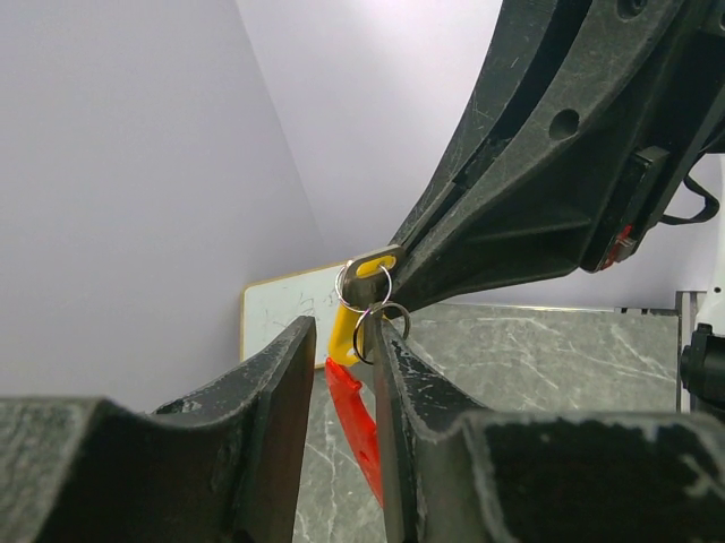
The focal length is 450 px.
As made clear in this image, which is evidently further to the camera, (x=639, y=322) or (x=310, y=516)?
(x=639, y=322)

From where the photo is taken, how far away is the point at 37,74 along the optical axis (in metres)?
0.595

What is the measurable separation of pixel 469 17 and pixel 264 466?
74.4 centimetres

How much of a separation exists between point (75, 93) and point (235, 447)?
0.751 m

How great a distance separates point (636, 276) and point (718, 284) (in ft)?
1.138

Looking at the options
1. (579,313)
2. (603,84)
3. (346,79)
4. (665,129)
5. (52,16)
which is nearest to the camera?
(603,84)

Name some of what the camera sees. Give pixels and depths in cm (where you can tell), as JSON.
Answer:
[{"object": "yellow key", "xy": [342, 333], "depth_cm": 15.2}, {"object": "red key", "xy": [354, 424]}]

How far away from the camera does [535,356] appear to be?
0.689 meters

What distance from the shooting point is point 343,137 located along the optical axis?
890 mm

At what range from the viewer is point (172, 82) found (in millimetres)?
753

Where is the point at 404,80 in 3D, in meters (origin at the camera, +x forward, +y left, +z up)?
(0.765, -0.076, 0.336)

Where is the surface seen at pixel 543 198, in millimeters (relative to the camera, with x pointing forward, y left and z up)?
(153, -63, 26)

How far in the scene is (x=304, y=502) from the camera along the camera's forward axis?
582 mm

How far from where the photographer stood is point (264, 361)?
0.332 feet

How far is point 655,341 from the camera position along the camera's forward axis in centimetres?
63.9

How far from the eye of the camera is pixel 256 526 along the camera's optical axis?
0.256ft

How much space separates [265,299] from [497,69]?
798 mm

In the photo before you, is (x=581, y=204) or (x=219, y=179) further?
(x=219, y=179)
